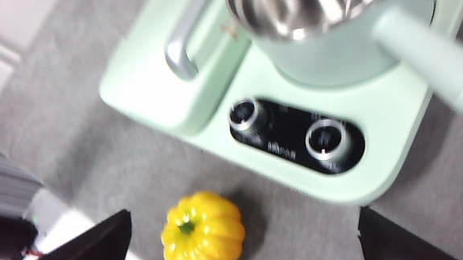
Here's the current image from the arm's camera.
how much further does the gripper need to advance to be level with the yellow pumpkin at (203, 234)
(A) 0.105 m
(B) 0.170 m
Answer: B
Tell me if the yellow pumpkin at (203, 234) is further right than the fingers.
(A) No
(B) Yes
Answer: A
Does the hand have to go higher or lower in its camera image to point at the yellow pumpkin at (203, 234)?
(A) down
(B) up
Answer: A
